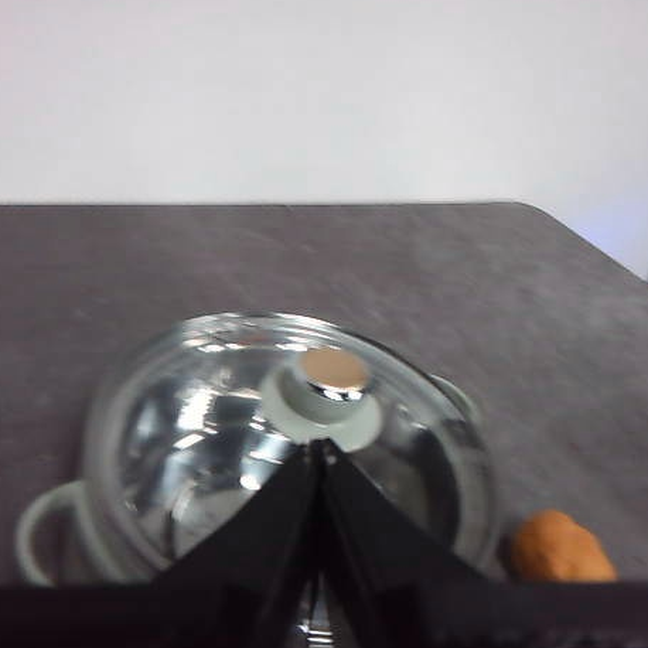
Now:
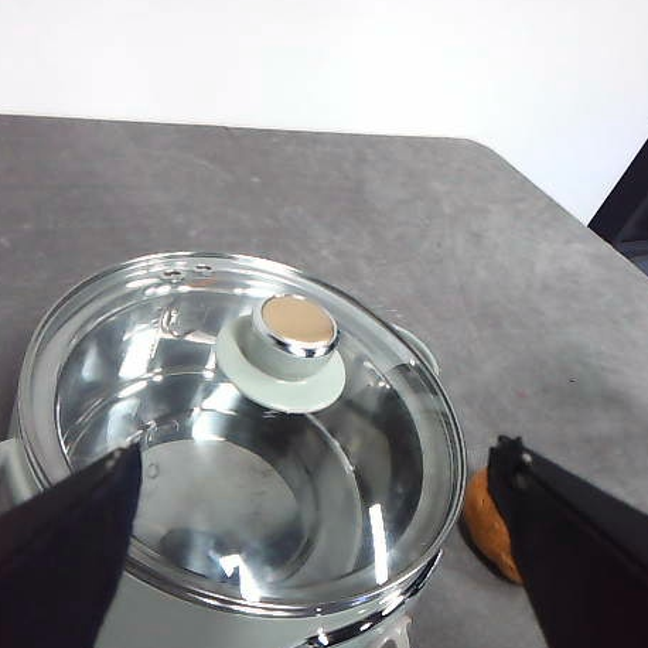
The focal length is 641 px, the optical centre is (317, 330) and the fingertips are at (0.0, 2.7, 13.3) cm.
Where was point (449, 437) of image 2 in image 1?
[484, 476]
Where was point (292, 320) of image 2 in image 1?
[326, 368]
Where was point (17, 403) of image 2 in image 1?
[83, 453]
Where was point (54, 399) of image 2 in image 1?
[116, 449]
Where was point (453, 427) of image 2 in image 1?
[488, 465]
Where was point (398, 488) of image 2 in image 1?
[434, 521]
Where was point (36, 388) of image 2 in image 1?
[100, 439]
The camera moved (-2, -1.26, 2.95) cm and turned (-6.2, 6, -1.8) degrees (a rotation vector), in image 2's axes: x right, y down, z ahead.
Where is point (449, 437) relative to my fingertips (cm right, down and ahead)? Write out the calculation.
In image 1: (484, 476)
Lens distortion: small
Without the rotation = (484, 476) rotated by (6.2, -6, 1.8) degrees = (408, 406)
Disparity in x = 408 - 449 = -41 px
Pixels from centre = 408 - 317 = 91 px
Depth = (focal length * move right - pixels from centre * move ahead) / disparity = (641 * (-2) - 91 * 2.95) / (-41) = (-1282 - 268.45) / (-41) = -1550.45 / (-41) = 37.8 cm
Right of the camera = (x - centre x) * depth / focal length = (449 - 317) * 37.8 / 641 = 7.8 cm
Down from the camera = (y - centre y) * depth / focal length = (437 - 330) * 37.8 / 641 = 6.3 cm
Offset = (right, down, depth) - fingertips = (7.8, 6.3, 37.8) - (0.0, 2.7, 13.3) = (7.8, 3.6, 24.5) cm
Would the fingertips close on that exact spot? no
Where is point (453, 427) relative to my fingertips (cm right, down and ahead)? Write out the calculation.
In image 1: (488, 465)
Lens distortion: small
Without the rotation = (488, 465) rotated by (6.2, -6, 1.8) degrees = (412, 396)
Disparity in x = 412 - 453 = -41 px
Pixels from centre = 412 - 317 = 95 px
Depth = (focal length * move right - pixels from centre * move ahead) / disparity = (641 * (-2) - 95 * 2.95) / (-41) = (-1282 - 280.25) / (-41) = -1562.25 / (-41) = 38.1 cm
Right of the camera = (x - centre x) * depth / focal length = (453 - 317) * 38.1 / 641 = 8.1 cm
Down from the camera = (y - centre y) * depth / focal length = (427 - 330) * 38.1 / 641 = 5.8 cm
Offset = (right, down, depth) - fingertips = (8.1, 5.8, 38.1) - (0.0, 2.7, 13.3) = (8.1, 3.1, 24.8) cm
Would the fingertips close on that exact spot? no
